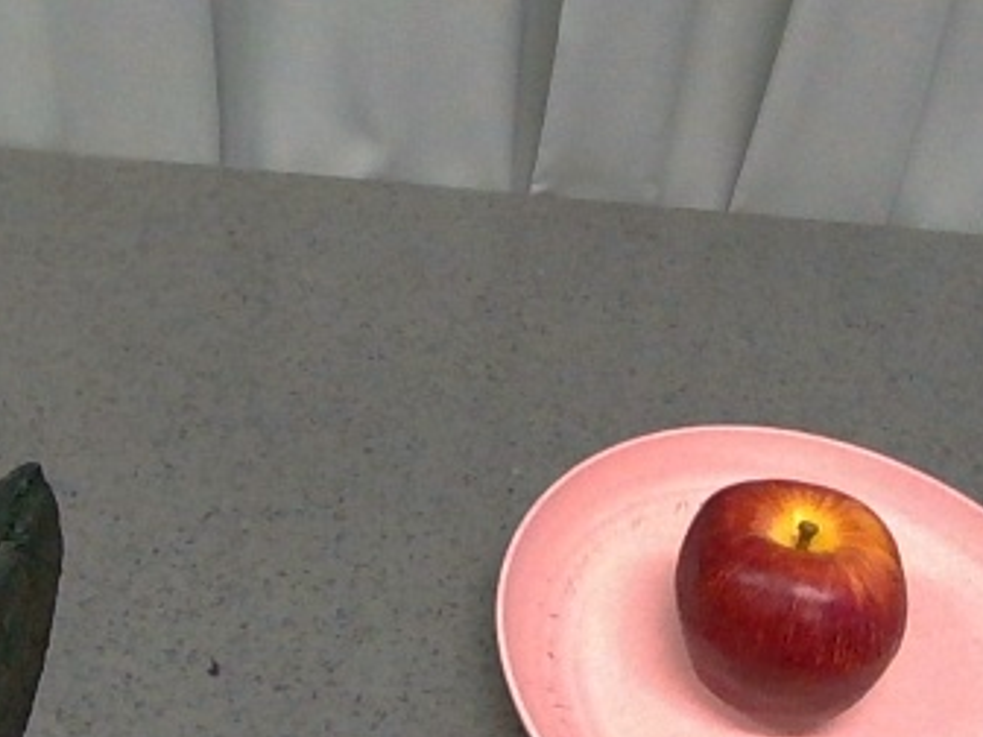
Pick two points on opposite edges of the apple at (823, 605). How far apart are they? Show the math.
Physical size ≈ 7.4 cm
Edge pixels: (677, 605), (905, 605)
Size in the image = 905 - 677 = 228 px
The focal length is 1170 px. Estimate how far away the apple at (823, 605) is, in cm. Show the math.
Distance from the camera = focal length · physical size / size in the image = 1170 · 7.4 / 228 = 38.0 cm
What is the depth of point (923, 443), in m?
0.564
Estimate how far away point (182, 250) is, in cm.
67.1
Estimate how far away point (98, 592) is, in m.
0.457
